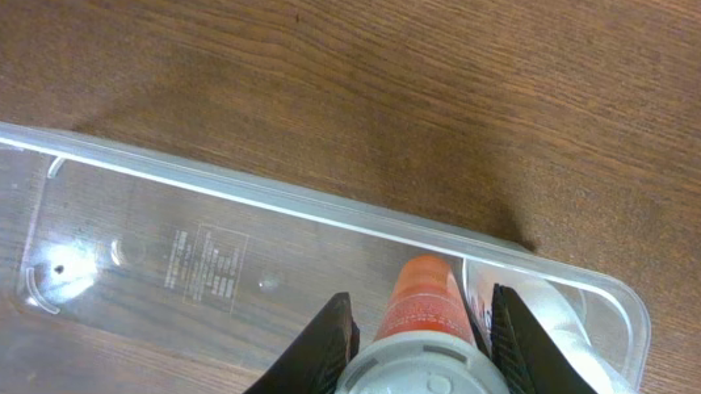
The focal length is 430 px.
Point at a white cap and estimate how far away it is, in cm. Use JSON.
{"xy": [418, 364], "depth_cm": 7.6}
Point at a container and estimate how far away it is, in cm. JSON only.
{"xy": [169, 260], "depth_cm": 25.1}
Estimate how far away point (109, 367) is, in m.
0.252
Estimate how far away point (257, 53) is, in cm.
24.9
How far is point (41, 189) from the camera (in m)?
0.250
